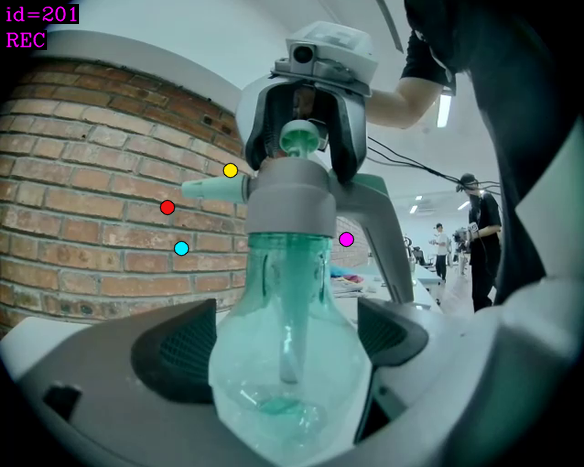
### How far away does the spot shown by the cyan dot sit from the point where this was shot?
Roughly 29.8 cm.

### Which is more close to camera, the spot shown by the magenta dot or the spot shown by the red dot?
The spot shown by the red dot.

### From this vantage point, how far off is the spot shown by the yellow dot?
Roughly 42.0 cm.

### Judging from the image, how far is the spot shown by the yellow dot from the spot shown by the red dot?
Roughly 23.1 cm.

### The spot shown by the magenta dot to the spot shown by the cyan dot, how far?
Roughly 133.7 cm.

